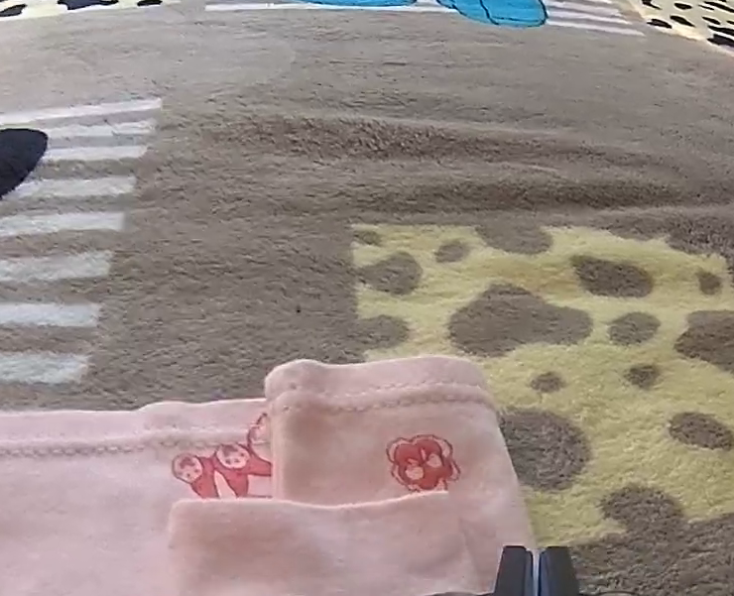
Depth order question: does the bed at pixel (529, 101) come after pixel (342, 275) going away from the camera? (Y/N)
Y

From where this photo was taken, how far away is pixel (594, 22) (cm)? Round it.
Pixel (594, 22) sits about 49 cm away.

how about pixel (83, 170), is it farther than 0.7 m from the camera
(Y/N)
N

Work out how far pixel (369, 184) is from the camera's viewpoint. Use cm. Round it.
Close to 28 cm.

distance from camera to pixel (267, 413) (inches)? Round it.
Pixel (267, 413) sits about 7 in away.

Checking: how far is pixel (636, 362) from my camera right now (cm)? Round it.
Pixel (636, 362) sits about 22 cm away.

